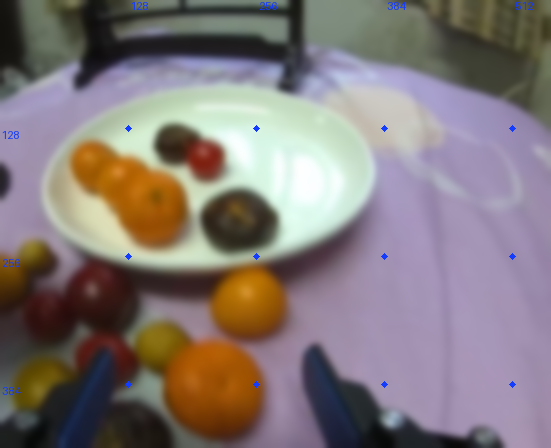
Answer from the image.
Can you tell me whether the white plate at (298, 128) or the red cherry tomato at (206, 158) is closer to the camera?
the red cherry tomato
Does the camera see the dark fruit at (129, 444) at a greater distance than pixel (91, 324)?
no
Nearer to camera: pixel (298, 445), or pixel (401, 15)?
pixel (298, 445)
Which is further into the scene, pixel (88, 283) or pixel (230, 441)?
pixel (88, 283)
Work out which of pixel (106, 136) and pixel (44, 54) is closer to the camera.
pixel (106, 136)
